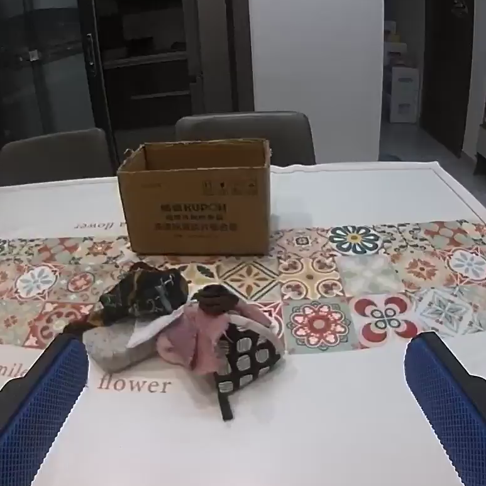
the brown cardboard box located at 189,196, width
23.1 centimetres

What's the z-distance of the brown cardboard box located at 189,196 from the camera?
57.8 centimetres

